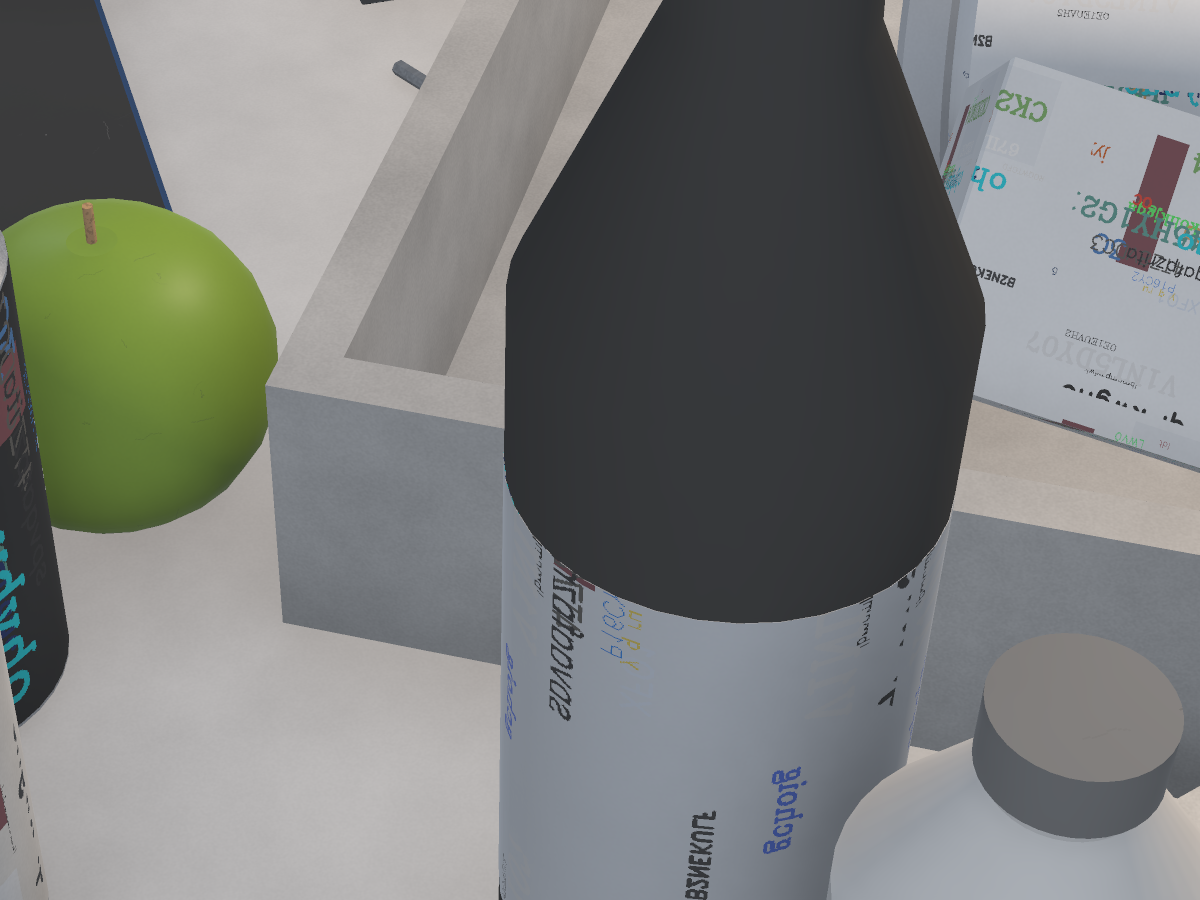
How far away from the viewer does the spot at pixel x=913, y=751 sit? In mm, please. Roughly 562mm
In three-dimensional space, how far apart are the spot at pixel x=536, y=198 and the spot at pixel x=685, y=182? In mm, please. Roughly 367mm
The spot at pixel x=837, y=799 from the spot at pixel x=460, y=210, distance? In mm, please. Roughly 257mm
Need the farther of the spot at pixel x=454, y=58 and the spot at pixel x=685, y=182 from the camera. The spot at pixel x=454, y=58
Tell me the distance from the camera to the spot at pixel x=460, y=210. In mm, please. Roughly 632mm
Find the depth of the spot at pixel x=837, y=799. In mm, please. Roughly 420mm
Is the spot at pixel x=745, y=370 less than 700mm from the camera? (yes/no) Yes
The spot at pixel x=536, y=198 is less than 1500mm from camera, true? (yes/no) Yes
